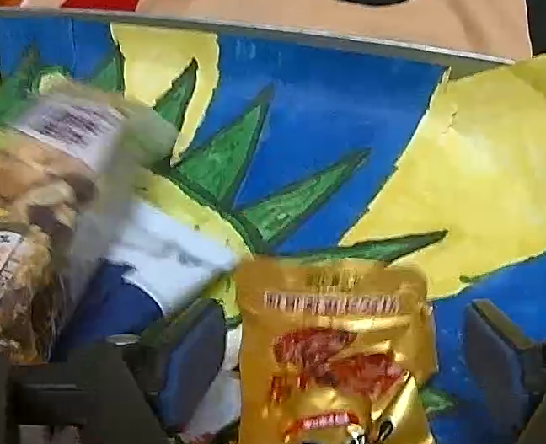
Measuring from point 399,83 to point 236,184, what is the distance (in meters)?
0.080

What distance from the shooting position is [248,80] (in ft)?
0.870

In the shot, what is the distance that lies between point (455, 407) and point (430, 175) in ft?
0.318

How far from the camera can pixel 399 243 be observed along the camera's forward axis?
0.219 m

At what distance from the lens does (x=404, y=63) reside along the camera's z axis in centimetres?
25.2

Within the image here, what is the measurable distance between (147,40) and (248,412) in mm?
183

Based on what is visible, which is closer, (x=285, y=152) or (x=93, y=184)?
(x=93, y=184)

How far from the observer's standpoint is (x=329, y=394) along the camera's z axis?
159 mm

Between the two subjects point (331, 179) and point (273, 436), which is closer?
point (273, 436)

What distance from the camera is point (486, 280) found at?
20.4cm

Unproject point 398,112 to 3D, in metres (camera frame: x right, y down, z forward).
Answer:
(0.051, -0.045, 0.253)

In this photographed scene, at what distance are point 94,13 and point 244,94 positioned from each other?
0.084m

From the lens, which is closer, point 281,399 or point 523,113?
point 281,399

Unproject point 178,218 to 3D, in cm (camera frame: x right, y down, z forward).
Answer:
(-3.5, -0.1, 23.0)

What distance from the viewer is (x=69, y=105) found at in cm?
19.5

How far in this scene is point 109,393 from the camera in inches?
3.23

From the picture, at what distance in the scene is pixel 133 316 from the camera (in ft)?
0.552

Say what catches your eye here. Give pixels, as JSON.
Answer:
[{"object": "gold packet", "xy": [338, 365]}]
